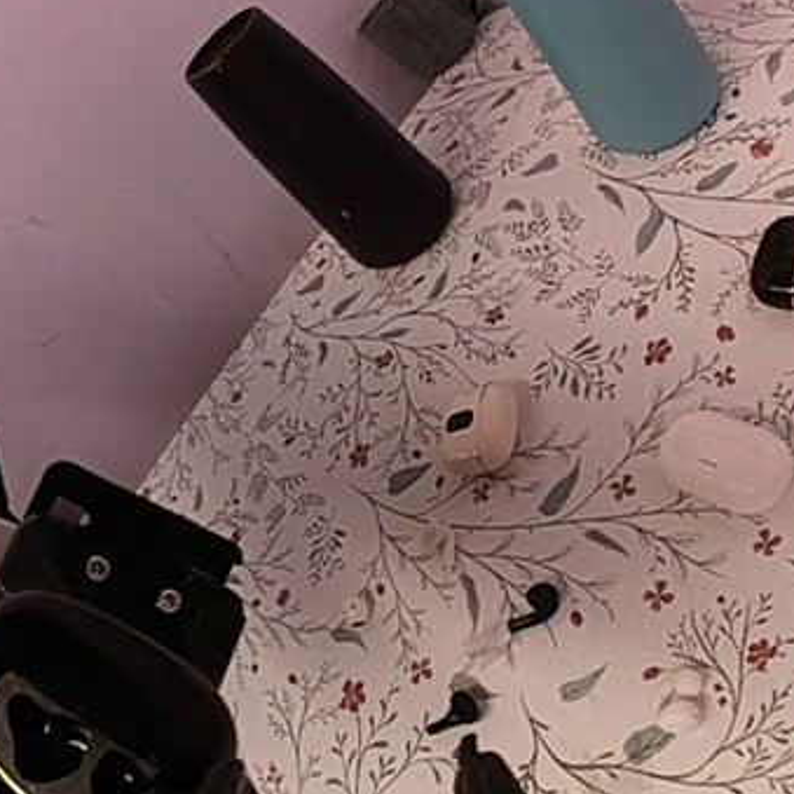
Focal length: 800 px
Direction to move the gripper sideways, toward the teal vase: right.
For the teal vase at 631,62 to end up where the black earbud at 542,596 is, the camera-frame move is 7.6 centimeters left, 29.2 centimeters down and 6.5 centimeters back.
